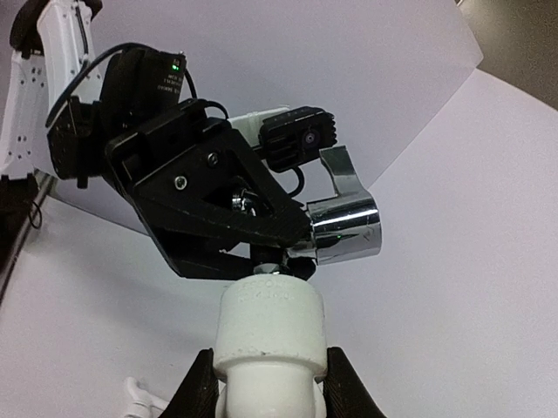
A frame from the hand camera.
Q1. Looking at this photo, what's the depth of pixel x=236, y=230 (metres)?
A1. 0.120

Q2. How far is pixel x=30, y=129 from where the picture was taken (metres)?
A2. 0.338

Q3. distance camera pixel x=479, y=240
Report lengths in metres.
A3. 0.559

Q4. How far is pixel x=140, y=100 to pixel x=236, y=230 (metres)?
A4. 0.139

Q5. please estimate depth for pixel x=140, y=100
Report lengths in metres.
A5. 0.193

